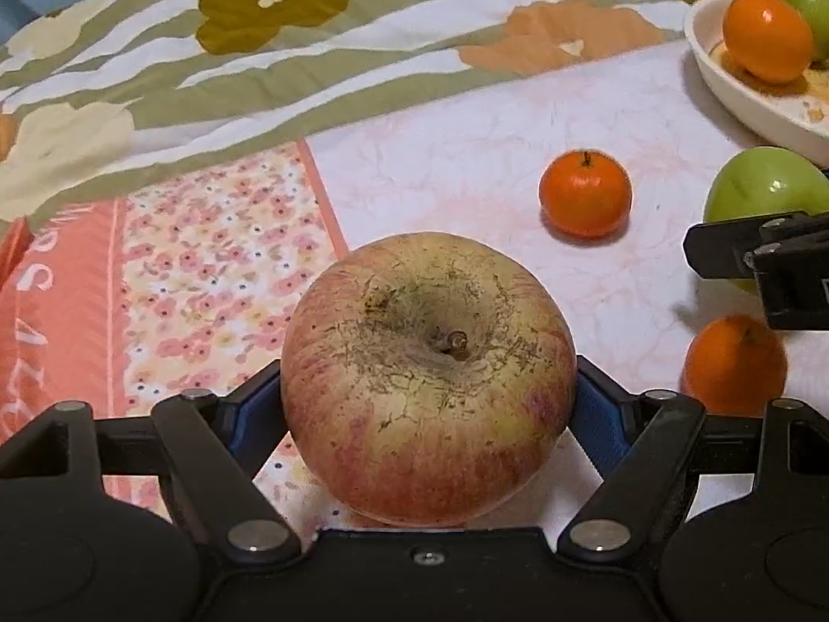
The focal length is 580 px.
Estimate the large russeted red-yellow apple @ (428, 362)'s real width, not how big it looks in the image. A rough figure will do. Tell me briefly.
Somewhere near 6 cm.
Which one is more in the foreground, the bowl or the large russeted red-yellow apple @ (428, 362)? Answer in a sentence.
The nearer one is the large russeted red-yellow apple.
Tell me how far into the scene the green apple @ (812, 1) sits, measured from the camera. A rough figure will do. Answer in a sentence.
That's 30 cm.
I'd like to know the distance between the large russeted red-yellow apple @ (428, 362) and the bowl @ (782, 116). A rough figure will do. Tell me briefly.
Roughly 23 cm.
